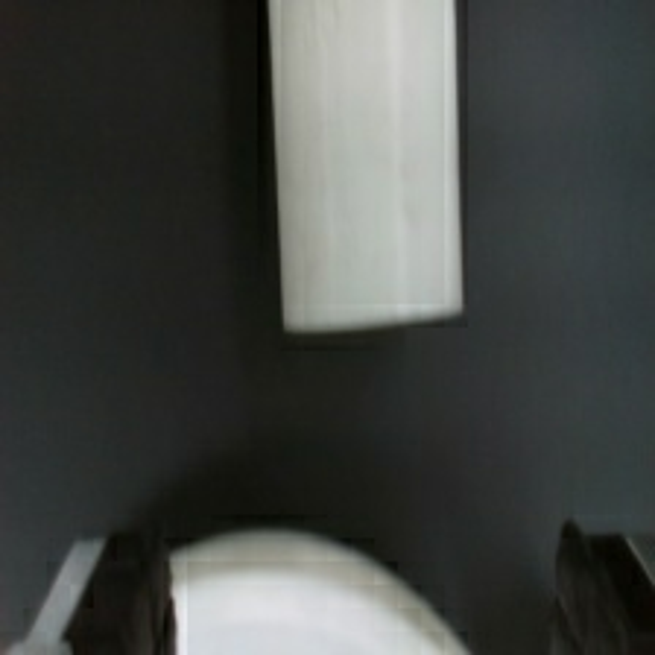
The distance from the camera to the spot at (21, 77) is 12.4 cm.
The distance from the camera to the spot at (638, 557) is 7.4 cm.
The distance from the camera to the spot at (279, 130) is 9.9 cm.
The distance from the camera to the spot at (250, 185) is 12.9 cm.
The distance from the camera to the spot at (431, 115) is 9.6 cm.
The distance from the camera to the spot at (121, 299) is 12.7 cm.
